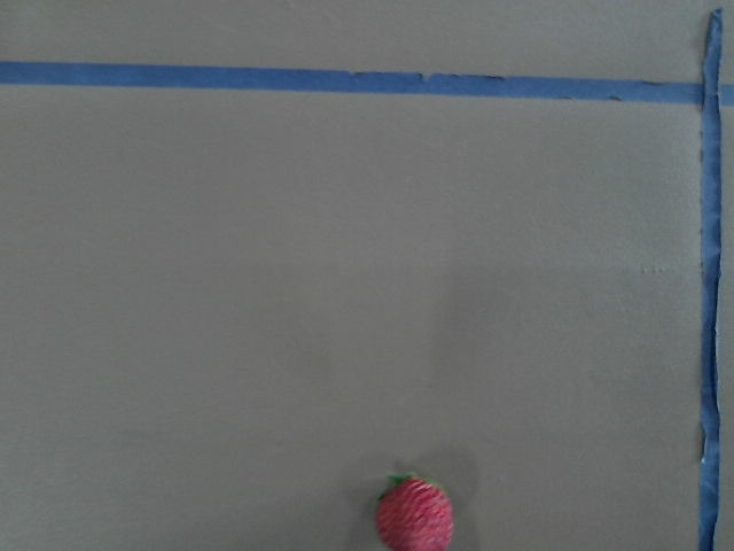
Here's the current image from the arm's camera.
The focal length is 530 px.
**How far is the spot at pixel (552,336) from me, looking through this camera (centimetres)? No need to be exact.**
24

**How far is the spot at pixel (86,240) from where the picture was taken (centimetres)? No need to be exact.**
23

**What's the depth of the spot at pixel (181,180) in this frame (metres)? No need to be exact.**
0.23

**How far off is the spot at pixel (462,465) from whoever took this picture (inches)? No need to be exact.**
9

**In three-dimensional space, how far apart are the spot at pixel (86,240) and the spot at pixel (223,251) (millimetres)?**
57

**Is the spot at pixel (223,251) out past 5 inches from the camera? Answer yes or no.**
Yes

